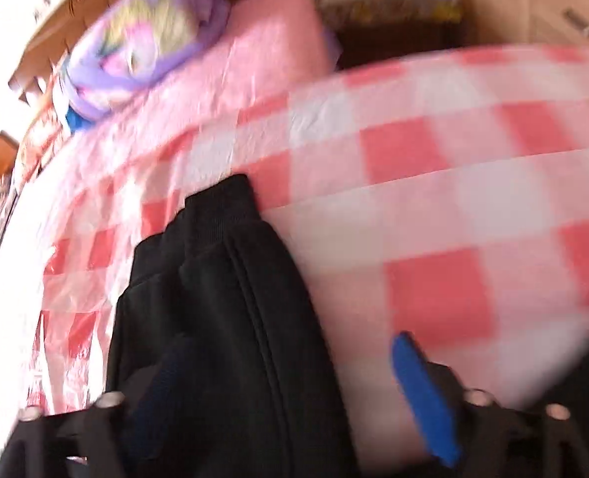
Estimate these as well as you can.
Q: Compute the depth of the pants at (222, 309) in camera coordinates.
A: 0.18 m
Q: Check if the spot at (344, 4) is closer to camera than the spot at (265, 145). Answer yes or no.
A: no
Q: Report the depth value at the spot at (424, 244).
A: 0.17 m
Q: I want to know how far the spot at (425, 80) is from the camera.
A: 0.23 m
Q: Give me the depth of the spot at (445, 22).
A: 0.89 m
